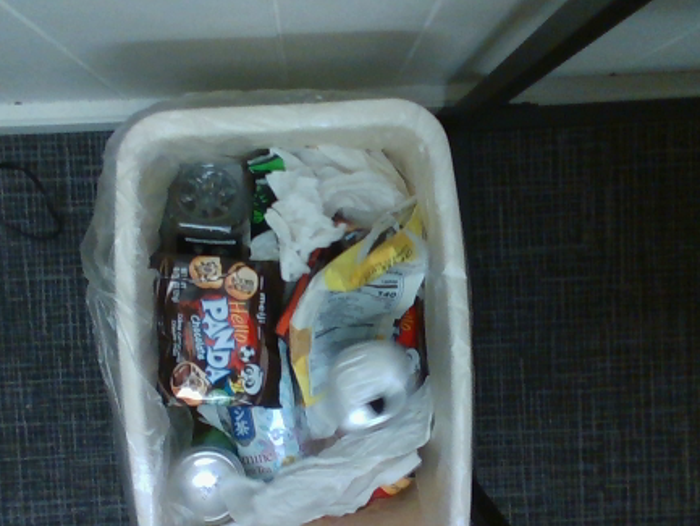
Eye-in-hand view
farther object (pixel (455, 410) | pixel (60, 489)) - Pixel (60, 489).
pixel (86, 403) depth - 37.2 inches.
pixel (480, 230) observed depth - 37.9 inches.
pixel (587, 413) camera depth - 38.4 inches.
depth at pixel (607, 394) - 38.4 inches.
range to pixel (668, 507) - 38.8 inches.
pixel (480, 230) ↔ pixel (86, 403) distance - 16.5 inches.
